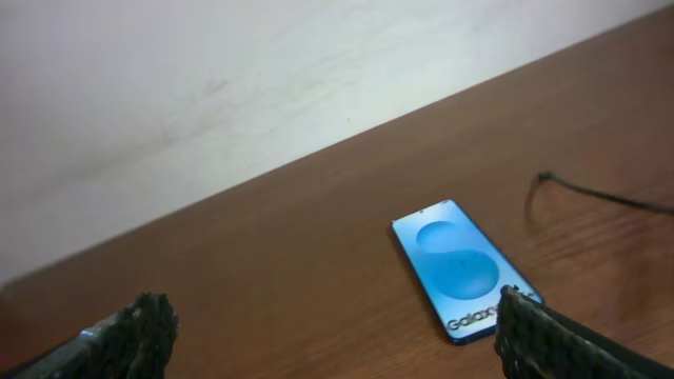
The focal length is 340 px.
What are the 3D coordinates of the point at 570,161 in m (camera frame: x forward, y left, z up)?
(0.380, -0.261, 0.032)

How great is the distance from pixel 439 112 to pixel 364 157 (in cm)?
16.9

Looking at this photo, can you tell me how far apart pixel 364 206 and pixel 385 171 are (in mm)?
82

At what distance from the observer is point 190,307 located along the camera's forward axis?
0.390 metres

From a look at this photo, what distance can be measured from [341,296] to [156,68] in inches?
17.62

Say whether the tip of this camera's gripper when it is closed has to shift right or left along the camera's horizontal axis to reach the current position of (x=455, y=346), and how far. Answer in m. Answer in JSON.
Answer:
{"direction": "right", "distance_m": 0.089}

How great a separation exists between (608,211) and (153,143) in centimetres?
62.0

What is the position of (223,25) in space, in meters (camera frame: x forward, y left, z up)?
(0.516, 0.173, 0.249)

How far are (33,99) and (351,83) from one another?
49.0 cm

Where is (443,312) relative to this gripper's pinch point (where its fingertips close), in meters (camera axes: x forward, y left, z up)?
(0.176, -0.085, -0.063)

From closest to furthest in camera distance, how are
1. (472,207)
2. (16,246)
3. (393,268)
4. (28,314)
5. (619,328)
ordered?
(619,328) → (393,268) → (472,207) → (28,314) → (16,246)

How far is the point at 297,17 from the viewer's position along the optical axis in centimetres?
53.1

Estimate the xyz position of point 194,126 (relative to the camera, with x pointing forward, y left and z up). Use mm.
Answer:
(570, 240, 106)

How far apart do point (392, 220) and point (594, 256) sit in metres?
0.193

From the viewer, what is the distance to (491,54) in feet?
2.041

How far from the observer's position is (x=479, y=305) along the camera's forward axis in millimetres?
265

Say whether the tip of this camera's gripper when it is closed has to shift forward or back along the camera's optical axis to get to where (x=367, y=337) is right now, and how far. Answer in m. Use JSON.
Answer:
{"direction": "forward", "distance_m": 0.189}

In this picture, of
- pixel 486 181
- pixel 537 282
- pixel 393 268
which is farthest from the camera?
pixel 486 181

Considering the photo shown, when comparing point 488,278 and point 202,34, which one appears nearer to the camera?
point 488,278

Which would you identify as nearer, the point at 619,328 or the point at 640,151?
the point at 619,328

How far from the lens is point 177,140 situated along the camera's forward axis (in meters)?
0.575

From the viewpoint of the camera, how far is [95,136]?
21.48 inches

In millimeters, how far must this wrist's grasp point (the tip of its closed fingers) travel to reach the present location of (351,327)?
220

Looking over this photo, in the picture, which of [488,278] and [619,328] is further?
[488,278]

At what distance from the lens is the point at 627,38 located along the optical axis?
59.9cm

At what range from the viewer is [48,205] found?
0.576 meters

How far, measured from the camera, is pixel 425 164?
475mm
